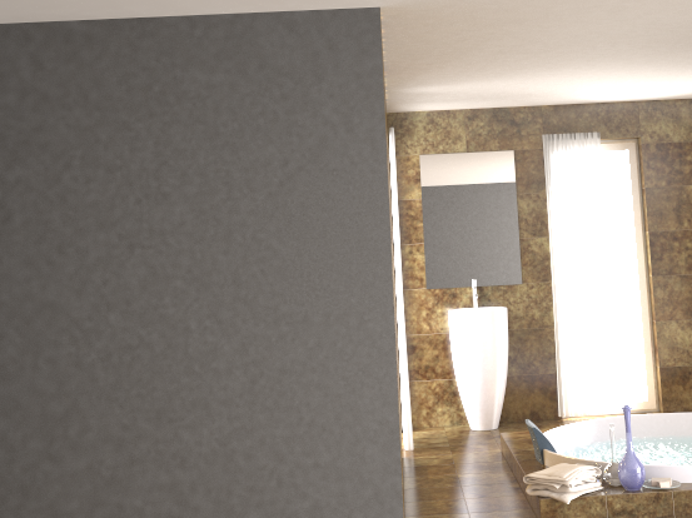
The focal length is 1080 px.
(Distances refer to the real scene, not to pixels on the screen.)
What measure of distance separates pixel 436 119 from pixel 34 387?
4587 mm

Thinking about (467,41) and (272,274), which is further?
(467,41)

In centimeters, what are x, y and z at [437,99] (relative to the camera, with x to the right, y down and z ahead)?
(69, -121, 809)

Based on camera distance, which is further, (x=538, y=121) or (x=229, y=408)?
(x=538, y=121)

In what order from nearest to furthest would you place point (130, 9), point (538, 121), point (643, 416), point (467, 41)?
1. point (130, 9)
2. point (467, 41)
3. point (643, 416)
4. point (538, 121)

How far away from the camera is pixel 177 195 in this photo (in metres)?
4.98

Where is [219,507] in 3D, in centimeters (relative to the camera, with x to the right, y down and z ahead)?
(-54, 106, 497)

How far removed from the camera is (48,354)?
501 cm

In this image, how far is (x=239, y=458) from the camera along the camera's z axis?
4969mm

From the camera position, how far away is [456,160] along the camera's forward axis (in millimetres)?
8715

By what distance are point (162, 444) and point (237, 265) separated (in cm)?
83

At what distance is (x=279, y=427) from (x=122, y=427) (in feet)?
2.26

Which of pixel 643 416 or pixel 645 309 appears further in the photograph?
pixel 645 309

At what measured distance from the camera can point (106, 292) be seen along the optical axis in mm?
4992

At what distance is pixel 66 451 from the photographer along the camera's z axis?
5.00 meters

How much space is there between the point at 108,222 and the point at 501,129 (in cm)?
447

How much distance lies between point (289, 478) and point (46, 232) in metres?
1.54

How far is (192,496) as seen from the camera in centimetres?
498

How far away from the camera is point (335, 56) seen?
494 centimetres

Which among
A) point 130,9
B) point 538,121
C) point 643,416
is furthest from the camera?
point 538,121

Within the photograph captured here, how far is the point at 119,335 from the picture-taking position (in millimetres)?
4989

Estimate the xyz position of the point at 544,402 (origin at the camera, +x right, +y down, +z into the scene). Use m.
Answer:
(1.58, 1.11, 8.70)

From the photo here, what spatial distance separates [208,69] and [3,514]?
2.12 meters
